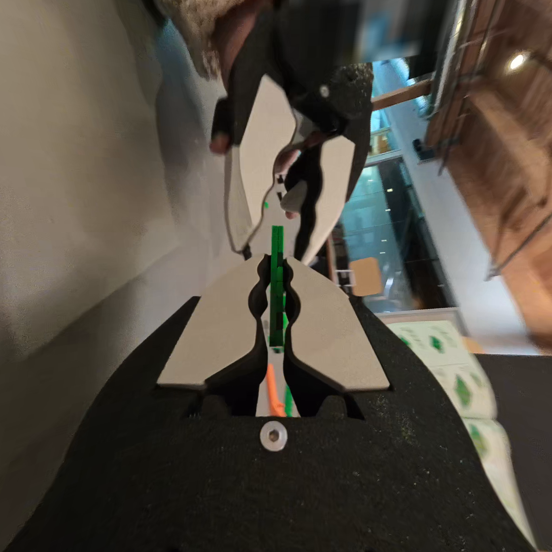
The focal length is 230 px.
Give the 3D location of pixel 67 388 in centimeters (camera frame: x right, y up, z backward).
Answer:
(-8.3, -4.5, -9.2)

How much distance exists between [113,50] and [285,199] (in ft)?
0.44

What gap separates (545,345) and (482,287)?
3.170ft

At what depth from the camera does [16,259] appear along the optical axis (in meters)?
0.08

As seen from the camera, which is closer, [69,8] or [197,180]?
[69,8]

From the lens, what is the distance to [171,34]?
193 millimetres

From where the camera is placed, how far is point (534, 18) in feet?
9.20

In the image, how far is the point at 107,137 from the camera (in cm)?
12.4

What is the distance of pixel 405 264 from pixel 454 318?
1182 millimetres

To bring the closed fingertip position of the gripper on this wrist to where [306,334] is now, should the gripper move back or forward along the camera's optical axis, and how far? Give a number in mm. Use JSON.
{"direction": "back", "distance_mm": 65}

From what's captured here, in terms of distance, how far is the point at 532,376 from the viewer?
45.6 cm

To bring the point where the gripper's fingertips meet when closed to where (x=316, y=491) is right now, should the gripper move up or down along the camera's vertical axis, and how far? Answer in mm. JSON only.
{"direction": "down", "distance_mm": 49}

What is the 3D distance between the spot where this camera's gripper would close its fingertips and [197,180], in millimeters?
115

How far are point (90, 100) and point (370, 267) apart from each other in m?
2.12

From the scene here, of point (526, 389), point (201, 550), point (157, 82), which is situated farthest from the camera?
point (526, 389)

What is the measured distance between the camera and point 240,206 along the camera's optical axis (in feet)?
0.41

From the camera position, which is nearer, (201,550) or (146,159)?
(201,550)

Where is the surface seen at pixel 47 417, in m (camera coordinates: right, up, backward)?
(-0.084, -0.052, -0.085)

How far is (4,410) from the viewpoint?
0.07 m

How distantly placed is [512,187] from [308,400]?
5159 millimetres

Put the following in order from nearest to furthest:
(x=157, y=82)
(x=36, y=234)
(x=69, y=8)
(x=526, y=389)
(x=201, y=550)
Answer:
(x=201, y=550) < (x=36, y=234) < (x=69, y=8) < (x=157, y=82) < (x=526, y=389)

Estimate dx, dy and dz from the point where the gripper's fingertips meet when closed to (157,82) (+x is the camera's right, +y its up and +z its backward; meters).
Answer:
(-0.086, 0.131, -0.025)

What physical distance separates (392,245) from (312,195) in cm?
492.8

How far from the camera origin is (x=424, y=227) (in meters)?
4.41

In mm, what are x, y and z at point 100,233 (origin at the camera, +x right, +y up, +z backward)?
(-86, 21, -113)

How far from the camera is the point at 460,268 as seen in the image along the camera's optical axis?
3.77m

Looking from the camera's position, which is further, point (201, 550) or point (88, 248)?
point (88, 248)
